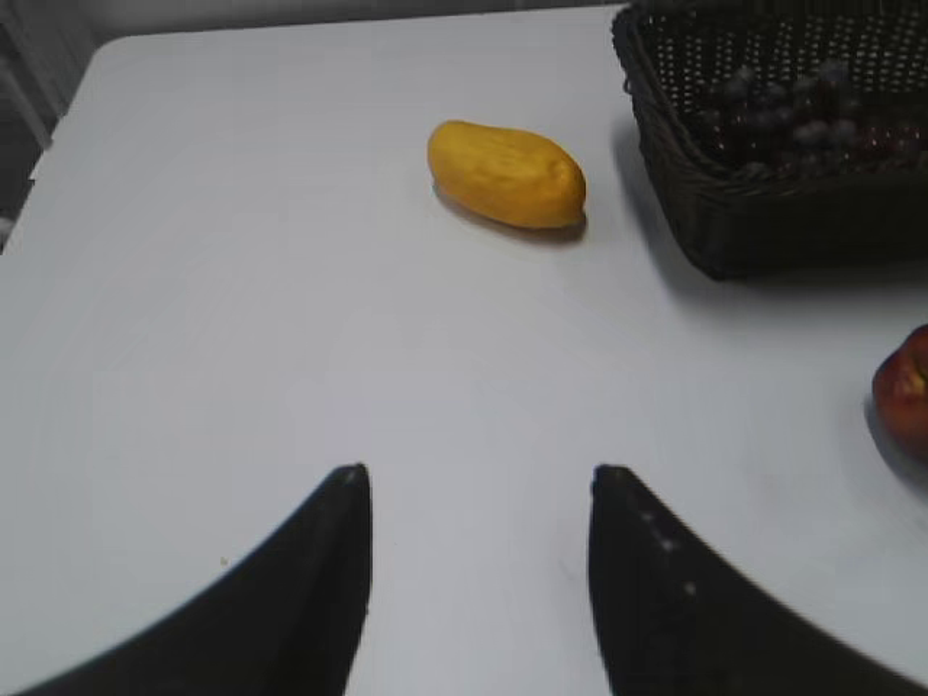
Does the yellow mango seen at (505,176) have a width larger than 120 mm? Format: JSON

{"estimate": false}

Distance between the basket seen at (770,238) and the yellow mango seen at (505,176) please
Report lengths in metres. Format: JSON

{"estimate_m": 0.164}

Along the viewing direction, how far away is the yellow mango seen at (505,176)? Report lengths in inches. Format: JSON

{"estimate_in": 18.1}

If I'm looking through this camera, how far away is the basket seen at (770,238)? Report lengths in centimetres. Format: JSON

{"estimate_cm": 41.3}

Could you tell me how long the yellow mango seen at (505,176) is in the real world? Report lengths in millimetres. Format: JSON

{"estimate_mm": 109}

